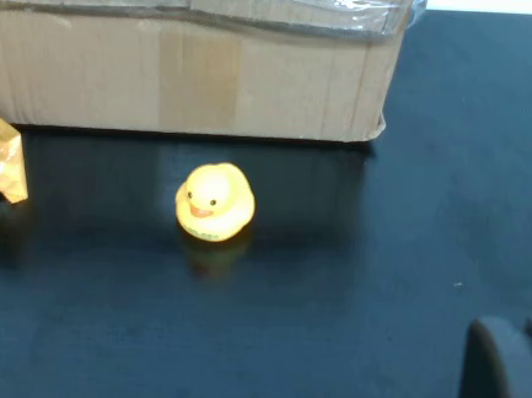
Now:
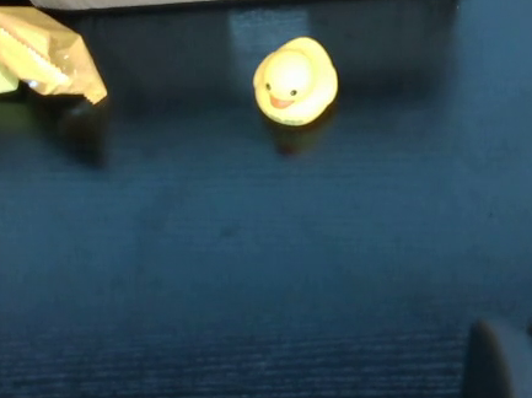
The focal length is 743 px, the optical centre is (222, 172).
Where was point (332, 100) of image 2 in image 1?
[248, 221]
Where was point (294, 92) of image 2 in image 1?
[213, 202]
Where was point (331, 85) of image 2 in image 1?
[248, 206]
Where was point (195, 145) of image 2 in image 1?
[112, 250]
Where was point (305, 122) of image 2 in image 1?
[221, 238]
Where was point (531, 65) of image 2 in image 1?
[429, 217]
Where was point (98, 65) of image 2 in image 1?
[27, 172]
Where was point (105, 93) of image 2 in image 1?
[25, 197]
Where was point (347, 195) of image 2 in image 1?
[254, 309]
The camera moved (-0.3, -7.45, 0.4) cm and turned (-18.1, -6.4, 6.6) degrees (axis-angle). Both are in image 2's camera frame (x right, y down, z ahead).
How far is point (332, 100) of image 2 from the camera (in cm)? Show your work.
In image 1: (248, 221)
Lens distortion: small
Corrected for the turn = (248, 221) rotated by (18.1, 6.4, -6.6) degrees = (326, -27)
Parallax in y = -27 - 100 = -127 px
Pixels from centre = -27 - 172 = -199 px
Depth = (focal length * move down - pixels from centre * move ahead) / parallax = (743 * (-7.45) - (-199) * 0.4) / (-127) = (-5535.35 - (-79.6)) / (-127) = -5455.75 / (-127) = 43.0 cm
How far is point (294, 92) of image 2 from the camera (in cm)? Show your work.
In image 1: (213, 202)
Lens distortion: small
Corrected for the turn = (213, 202) rotated by (18.1, 6.4, -6.6) degrees = (288, -42)
Parallax in y = -42 - 92 = -134 px
Pixels from centre = -42 - 172 = -214 px
Depth = (focal length * move down - pixels from centre * move ahead) / parallax = (743 * (-7.45) - (-214) * 0.4) / (-134) = (-5535.35 - (-85.6)) / (-134) = -5449.75 / (-134) = 40.7 cm
